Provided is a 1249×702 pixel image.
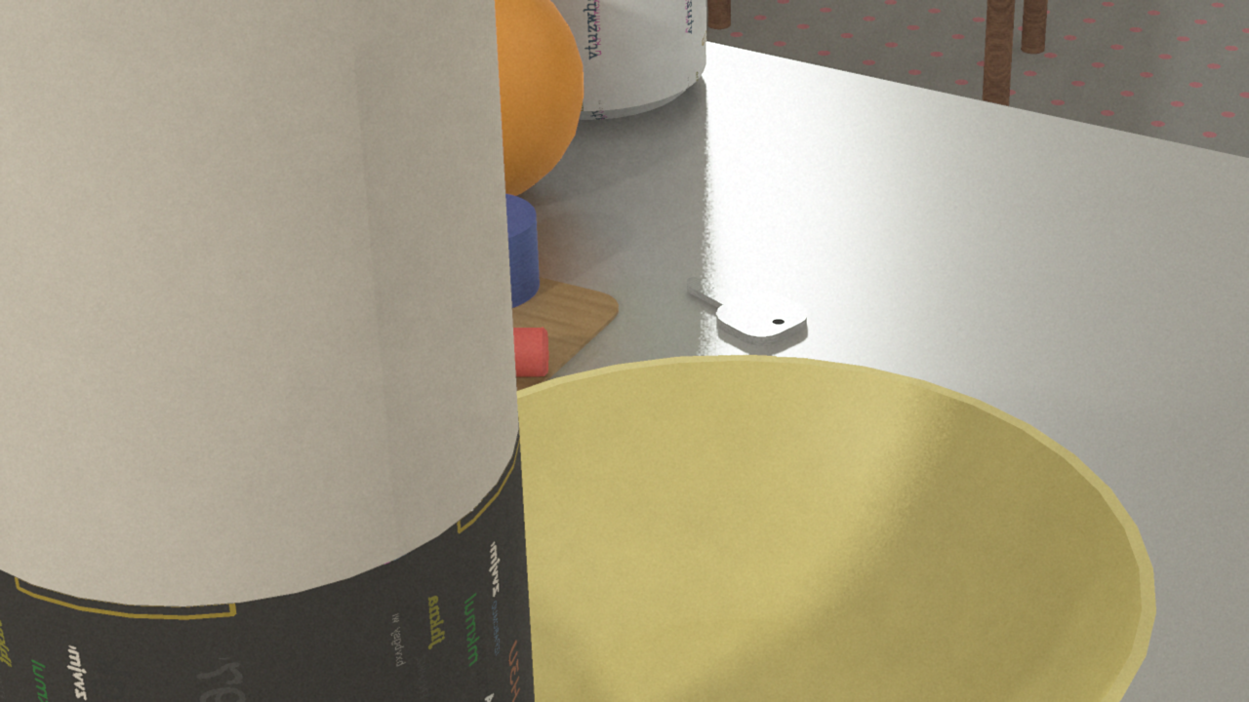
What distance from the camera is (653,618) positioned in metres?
0.58

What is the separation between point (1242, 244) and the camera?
2.441ft

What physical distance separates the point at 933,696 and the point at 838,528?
2.18 inches

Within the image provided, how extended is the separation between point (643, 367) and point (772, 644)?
7.6 centimetres

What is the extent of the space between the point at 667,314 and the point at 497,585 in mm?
354

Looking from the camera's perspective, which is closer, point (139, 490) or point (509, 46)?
point (139, 490)

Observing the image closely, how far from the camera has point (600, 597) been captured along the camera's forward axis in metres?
0.58

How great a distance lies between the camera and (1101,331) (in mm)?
701

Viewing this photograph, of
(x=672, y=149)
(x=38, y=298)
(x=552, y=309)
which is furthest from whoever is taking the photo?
(x=672, y=149)

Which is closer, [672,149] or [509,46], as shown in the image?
[509,46]

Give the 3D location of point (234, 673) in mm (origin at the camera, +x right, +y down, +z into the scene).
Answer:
(-54, 45, 341)

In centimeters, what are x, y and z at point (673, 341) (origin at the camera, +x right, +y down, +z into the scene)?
(1.4, -0.3, 70.2)

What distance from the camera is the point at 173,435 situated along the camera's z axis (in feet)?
1.05

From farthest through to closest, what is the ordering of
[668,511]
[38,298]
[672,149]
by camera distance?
[672,149] > [668,511] > [38,298]

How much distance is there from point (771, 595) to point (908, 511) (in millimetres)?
39

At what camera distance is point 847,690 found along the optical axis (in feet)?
1.82

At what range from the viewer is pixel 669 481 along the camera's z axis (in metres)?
0.60

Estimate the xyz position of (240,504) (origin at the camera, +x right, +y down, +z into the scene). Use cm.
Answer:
(-5.1, 2.1, 32.7)

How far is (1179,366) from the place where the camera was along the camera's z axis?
68.3 centimetres

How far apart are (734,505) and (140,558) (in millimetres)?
282

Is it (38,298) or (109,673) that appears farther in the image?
(109,673)

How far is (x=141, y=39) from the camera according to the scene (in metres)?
0.29

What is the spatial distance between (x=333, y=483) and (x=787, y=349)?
37.6 cm
